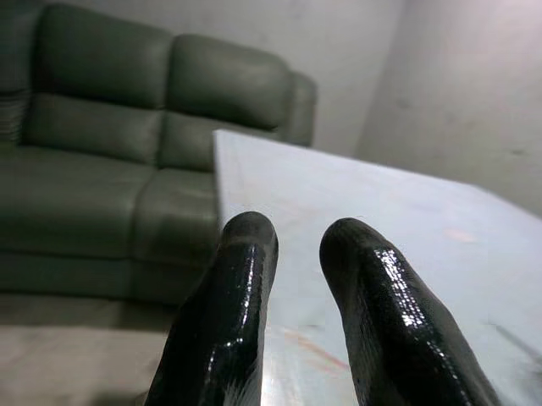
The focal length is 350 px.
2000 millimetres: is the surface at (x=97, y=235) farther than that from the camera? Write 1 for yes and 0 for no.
0
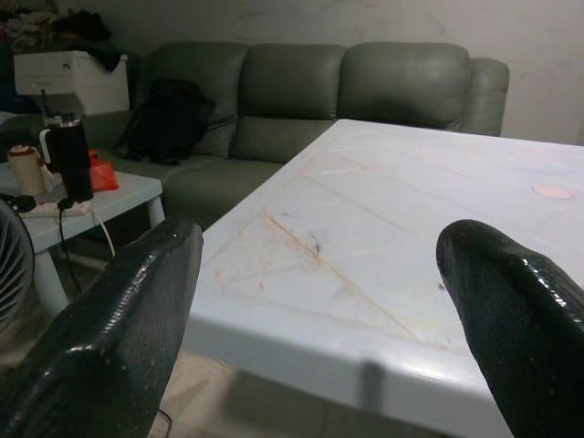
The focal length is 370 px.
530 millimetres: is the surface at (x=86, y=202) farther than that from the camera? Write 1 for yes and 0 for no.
1
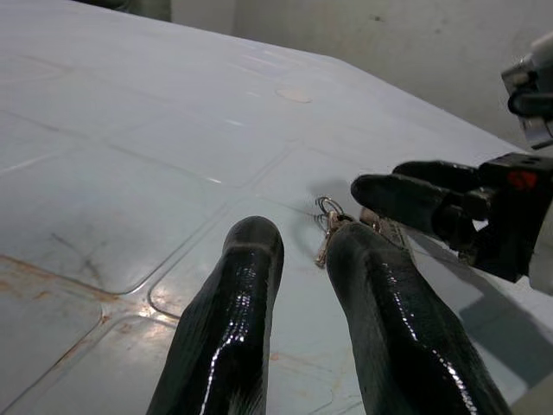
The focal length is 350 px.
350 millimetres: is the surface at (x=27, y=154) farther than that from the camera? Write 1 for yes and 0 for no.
0
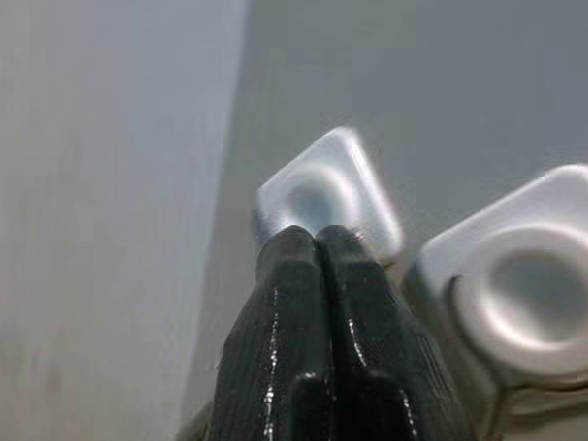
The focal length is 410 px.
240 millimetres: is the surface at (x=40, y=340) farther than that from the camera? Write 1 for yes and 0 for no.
1
